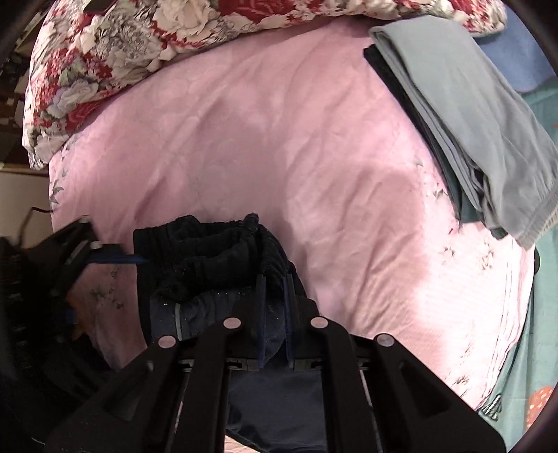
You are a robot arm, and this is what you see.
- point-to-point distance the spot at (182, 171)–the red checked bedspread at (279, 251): No red checked bedspread in view
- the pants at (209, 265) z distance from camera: 16.7 cm
